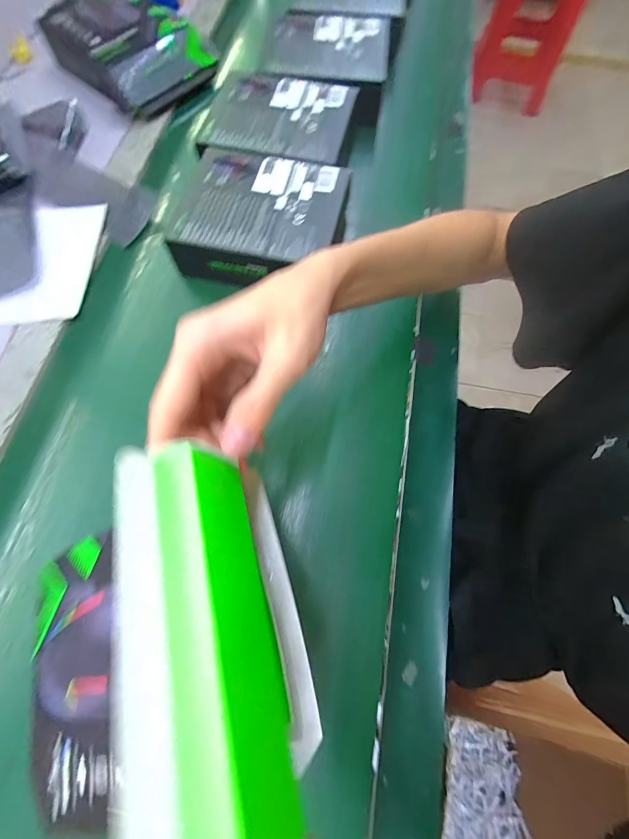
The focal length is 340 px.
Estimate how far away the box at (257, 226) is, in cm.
40.9
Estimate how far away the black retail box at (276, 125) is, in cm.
47.3
